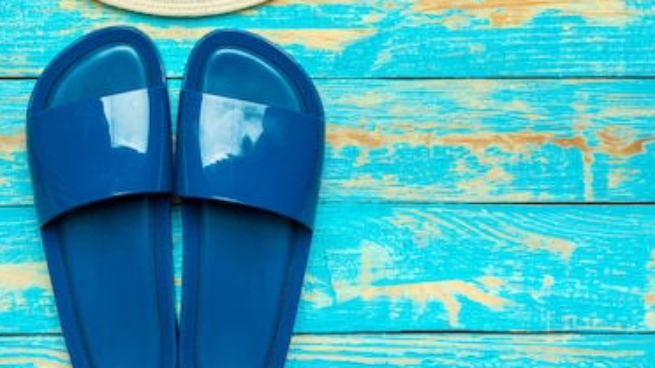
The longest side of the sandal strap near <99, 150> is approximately 10.1 centimetres.
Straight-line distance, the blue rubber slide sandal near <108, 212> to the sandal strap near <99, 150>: 5.2 centimetres.
